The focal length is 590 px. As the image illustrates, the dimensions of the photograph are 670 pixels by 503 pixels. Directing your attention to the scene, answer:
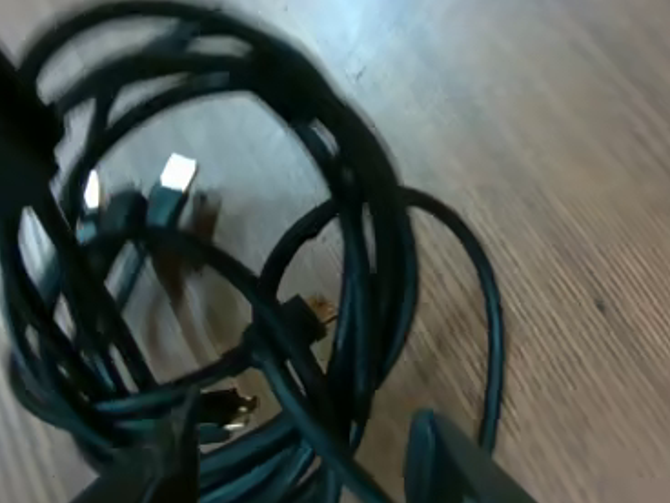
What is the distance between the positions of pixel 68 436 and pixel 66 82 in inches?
6.31

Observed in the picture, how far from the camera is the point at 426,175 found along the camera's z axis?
0.236 m

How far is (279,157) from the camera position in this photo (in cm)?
24.9

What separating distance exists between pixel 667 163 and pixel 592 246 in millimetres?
41

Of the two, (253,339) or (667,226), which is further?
(667,226)

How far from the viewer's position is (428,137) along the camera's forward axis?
238 millimetres

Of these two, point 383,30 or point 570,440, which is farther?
point 383,30

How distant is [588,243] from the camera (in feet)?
0.720

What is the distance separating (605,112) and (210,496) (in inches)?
7.57

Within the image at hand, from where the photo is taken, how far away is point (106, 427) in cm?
16.5

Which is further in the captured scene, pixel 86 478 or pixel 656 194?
pixel 86 478

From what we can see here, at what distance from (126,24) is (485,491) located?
266 mm

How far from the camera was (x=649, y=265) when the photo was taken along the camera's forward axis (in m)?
0.214

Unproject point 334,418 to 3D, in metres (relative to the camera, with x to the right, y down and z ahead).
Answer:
(0.000, 0.039, 0.143)

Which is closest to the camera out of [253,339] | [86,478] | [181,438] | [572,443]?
[181,438]

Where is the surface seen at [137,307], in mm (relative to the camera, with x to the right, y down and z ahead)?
(-85, 24, 251)

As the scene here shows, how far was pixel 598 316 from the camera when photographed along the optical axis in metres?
0.215

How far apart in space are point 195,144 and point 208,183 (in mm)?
19

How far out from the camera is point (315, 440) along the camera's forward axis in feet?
0.461

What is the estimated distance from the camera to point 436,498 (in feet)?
0.274

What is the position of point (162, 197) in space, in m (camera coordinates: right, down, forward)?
(-0.070, -0.022, 0.236)

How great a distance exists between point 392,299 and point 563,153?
12.0 centimetres

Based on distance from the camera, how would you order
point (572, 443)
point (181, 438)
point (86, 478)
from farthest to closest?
point (86, 478)
point (572, 443)
point (181, 438)
